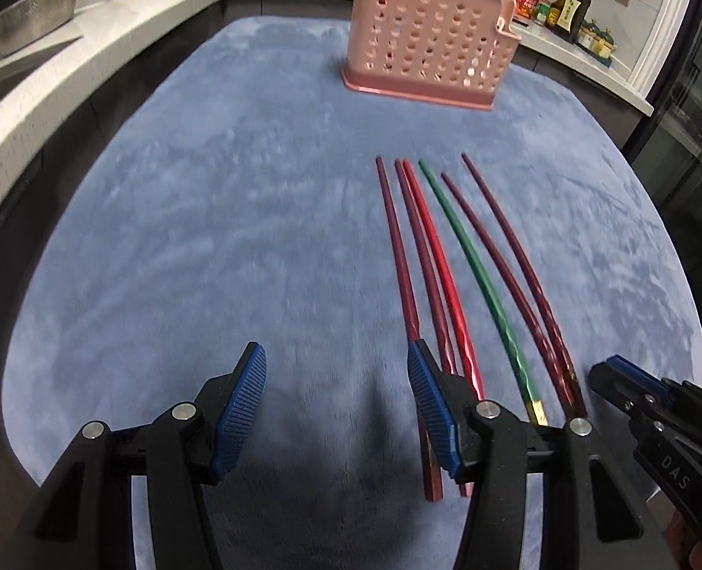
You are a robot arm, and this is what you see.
Taking depth into account, the spot at <290, 375> and the spot at <364, 463> are 5.9 cm apart.
For the spot at <290, 375> versus the spot at <502, 64>, closer to the camera is the spot at <290, 375>.
Of the pair the spot at <534, 229> and the spot at <160, 391>, the one farther out is the spot at <534, 229>.
